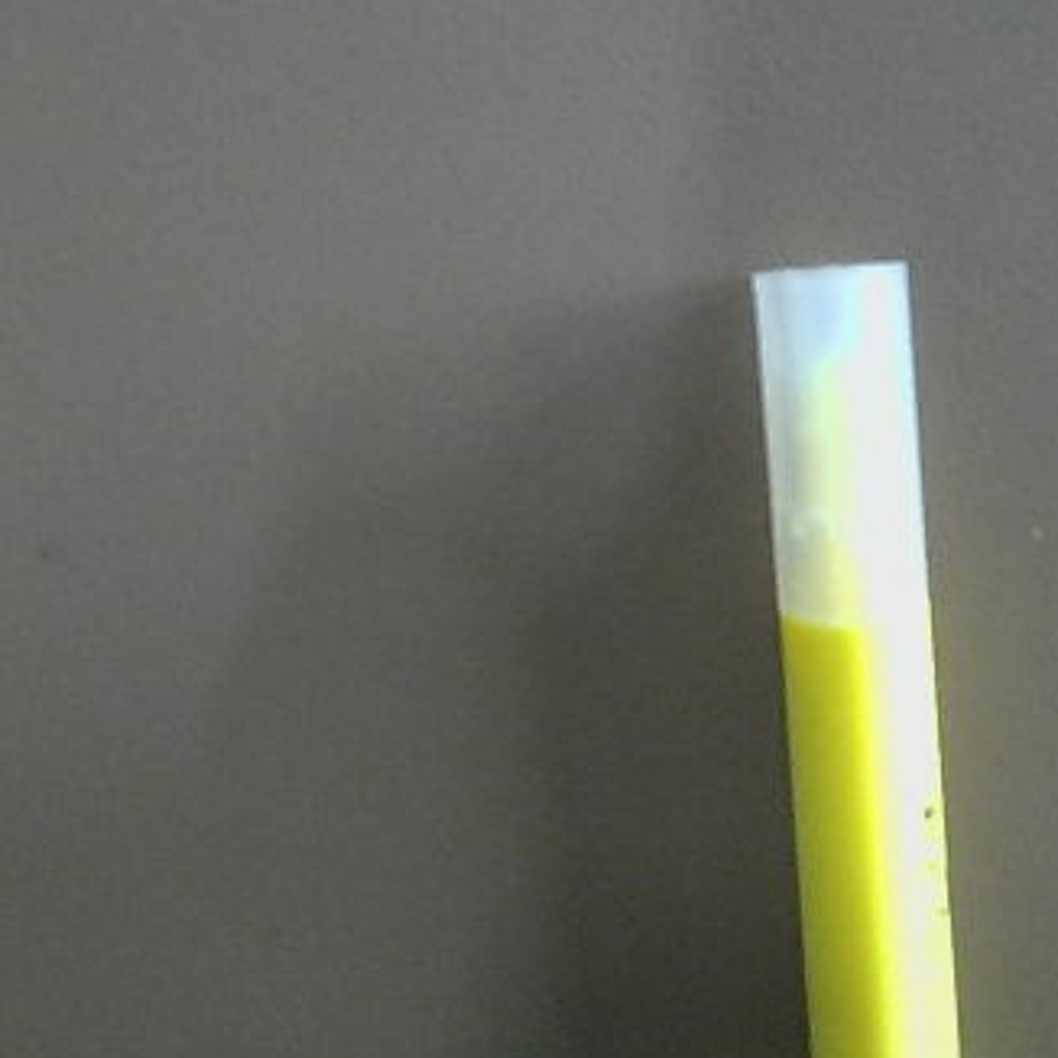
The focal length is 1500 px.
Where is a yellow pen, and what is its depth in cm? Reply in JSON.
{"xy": [835, 326], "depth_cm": 14.8}
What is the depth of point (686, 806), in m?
0.16
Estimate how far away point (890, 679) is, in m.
0.15
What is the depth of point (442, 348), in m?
0.16
